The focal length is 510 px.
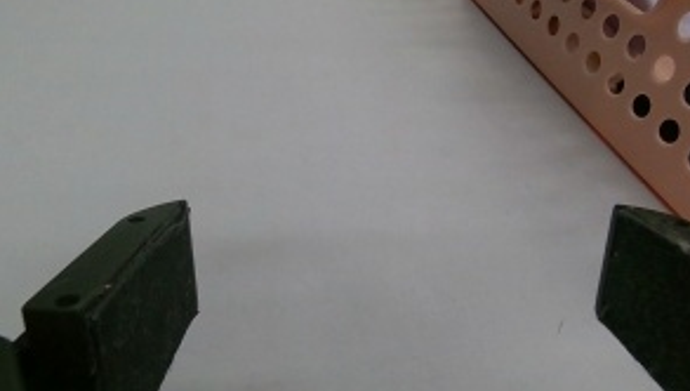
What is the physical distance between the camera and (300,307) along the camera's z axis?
6.06 inches

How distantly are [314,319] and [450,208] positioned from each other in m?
0.071

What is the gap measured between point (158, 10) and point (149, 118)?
98 millimetres

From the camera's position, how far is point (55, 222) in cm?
16.8

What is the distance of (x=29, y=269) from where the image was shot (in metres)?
0.154

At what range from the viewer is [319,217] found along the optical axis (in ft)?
0.597

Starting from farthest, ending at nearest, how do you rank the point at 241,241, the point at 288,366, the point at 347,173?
the point at 347,173
the point at 241,241
the point at 288,366

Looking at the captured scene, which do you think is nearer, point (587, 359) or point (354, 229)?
point (587, 359)

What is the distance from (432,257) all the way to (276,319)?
5.7 centimetres

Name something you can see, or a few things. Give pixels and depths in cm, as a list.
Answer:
- bare white sheet (319, 118): 22.5 cm

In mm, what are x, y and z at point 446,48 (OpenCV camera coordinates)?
(55, -80, 284)

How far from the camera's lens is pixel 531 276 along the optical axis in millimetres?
172

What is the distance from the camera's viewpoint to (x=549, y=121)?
24.2cm

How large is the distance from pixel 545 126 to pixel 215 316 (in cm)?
17.3

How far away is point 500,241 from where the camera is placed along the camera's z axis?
0.599ft

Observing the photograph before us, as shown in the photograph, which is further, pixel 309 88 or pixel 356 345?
pixel 309 88

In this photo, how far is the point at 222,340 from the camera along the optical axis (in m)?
0.144

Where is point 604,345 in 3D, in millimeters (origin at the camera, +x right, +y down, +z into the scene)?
(80, 46, 155)
